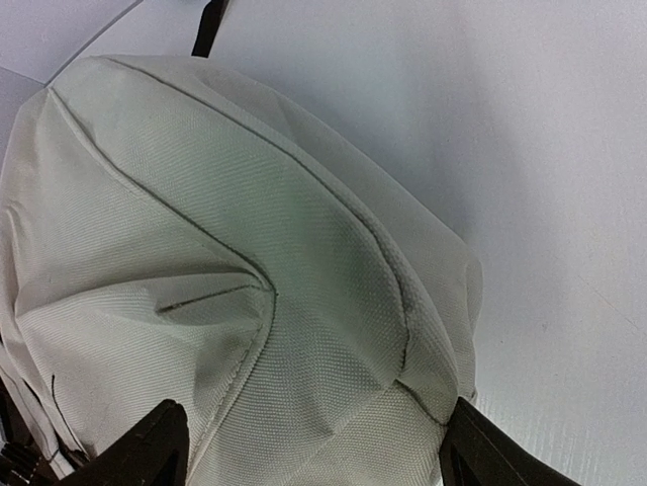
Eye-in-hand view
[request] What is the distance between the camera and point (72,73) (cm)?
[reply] It's 13.8 cm away.
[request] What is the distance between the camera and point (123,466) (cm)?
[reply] It's 6.0 cm away.
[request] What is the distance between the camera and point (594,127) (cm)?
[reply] It's 14.1 cm away.
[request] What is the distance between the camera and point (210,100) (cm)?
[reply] It's 10.6 cm away.
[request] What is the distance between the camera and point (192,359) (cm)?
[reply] It's 9.6 cm away.
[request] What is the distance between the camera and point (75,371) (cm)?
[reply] It's 11.4 cm away.
